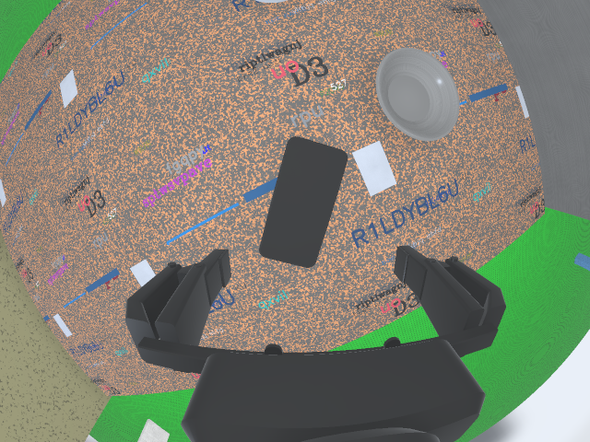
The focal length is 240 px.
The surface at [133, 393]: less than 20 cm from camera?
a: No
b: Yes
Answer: a
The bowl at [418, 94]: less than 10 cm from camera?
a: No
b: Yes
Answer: a
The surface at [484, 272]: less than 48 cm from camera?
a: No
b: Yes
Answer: a
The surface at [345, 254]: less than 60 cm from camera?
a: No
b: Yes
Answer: b
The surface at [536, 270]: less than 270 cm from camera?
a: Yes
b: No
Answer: a
